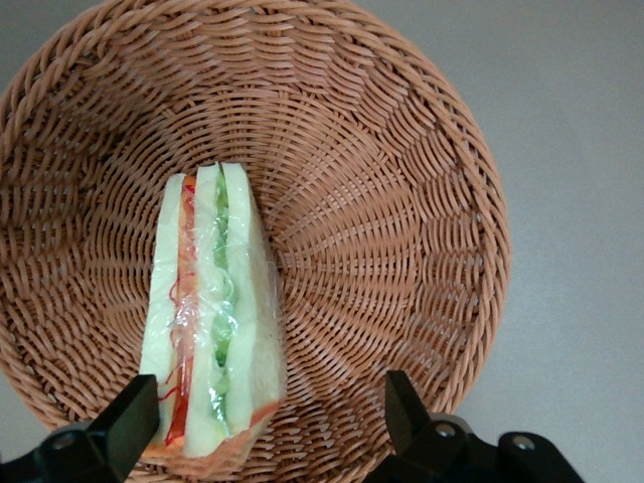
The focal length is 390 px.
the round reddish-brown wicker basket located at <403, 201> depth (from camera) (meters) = 0.242
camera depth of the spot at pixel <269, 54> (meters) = 0.211
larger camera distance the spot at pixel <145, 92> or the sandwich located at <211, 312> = spot at pixel <145, 92>
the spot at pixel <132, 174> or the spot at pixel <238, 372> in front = spot at pixel <238, 372>
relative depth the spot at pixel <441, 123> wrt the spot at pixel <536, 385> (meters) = -0.083
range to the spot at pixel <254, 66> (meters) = 0.221
